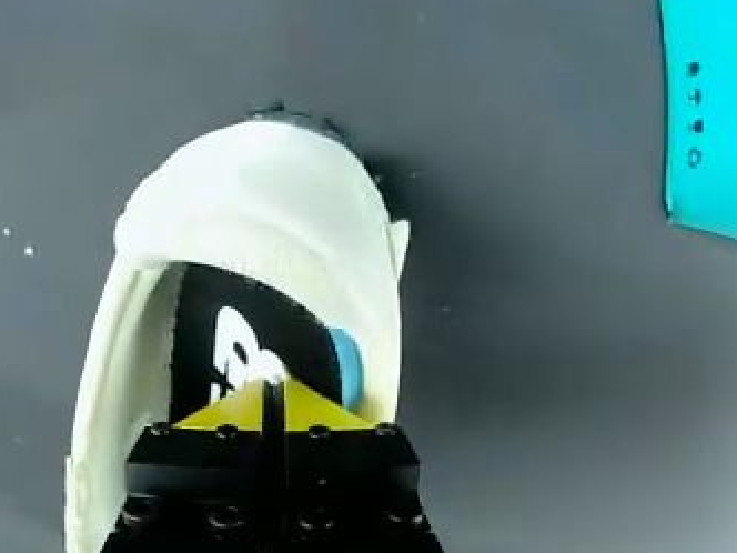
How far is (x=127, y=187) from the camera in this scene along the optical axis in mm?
165

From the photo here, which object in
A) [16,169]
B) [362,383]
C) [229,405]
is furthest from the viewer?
[16,169]

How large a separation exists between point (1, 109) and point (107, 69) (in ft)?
0.186

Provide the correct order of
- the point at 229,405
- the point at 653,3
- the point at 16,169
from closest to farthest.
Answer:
the point at 229,405 < the point at 16,169 < the point at 653,3

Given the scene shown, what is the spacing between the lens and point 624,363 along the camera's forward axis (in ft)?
0.691

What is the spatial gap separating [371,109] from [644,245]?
0.148 metres

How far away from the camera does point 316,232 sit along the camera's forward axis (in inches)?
4.70

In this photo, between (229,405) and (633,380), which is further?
(633,380)

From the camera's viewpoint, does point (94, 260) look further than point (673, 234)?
No

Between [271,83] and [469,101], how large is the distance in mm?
80

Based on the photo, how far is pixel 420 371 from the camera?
193mm

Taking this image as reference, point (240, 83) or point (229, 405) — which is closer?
point (229, 405)

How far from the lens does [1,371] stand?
16.8cm

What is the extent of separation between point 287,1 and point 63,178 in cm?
11.9

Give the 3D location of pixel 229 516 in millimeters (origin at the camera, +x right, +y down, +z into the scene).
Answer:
(-22, 42, 72)

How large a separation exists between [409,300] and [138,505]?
0.440 ft

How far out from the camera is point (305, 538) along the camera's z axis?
0.225 ft

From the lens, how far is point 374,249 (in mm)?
129

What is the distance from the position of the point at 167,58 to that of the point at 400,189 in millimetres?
107

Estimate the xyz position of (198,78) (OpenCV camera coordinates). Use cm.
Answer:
(-6.5, -7.7, 16.3)

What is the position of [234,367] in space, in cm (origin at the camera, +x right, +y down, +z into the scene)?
(-4.2, 3.0, 14.5)

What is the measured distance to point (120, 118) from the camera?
0.527 ft

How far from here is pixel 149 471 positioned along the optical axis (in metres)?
0.072
